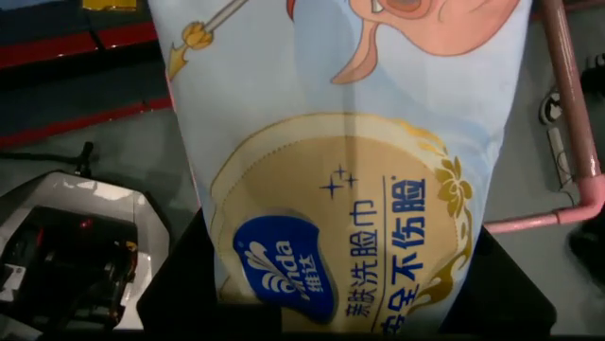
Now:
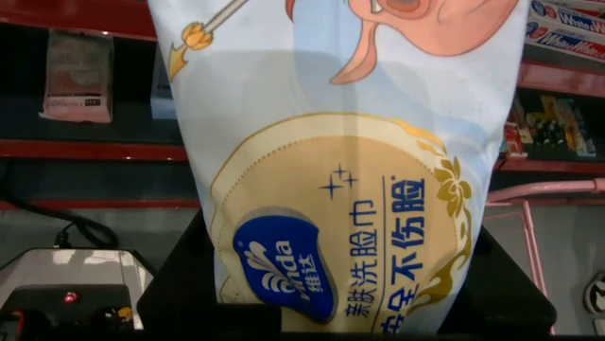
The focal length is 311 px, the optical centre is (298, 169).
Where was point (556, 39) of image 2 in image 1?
out of view
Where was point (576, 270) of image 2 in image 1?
[527, 88]
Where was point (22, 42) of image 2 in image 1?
out of view
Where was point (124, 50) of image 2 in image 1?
out of view
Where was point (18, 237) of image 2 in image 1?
out of view
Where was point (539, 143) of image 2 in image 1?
out of view
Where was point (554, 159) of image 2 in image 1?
out of view
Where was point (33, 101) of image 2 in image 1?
out of view
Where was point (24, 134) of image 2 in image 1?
out of view
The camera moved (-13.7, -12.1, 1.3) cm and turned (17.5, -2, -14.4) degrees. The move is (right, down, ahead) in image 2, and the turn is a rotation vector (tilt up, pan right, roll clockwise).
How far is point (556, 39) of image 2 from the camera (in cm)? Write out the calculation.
Same point in image 1: out of view, so can't triangulate
Depth ≈ 43.3 cm
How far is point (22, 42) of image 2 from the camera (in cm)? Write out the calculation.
Same point in image 1: out of view, so can't triangulate
Depth ≈ 64.2 cm
